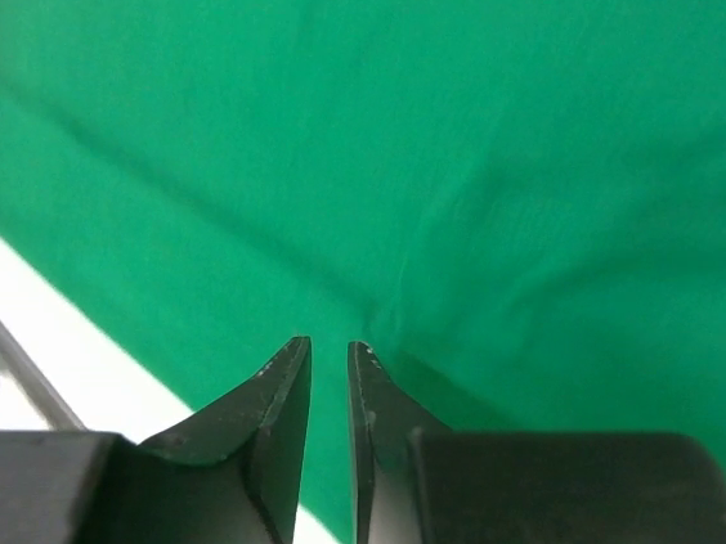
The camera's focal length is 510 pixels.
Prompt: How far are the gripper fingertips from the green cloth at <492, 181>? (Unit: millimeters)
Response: 79

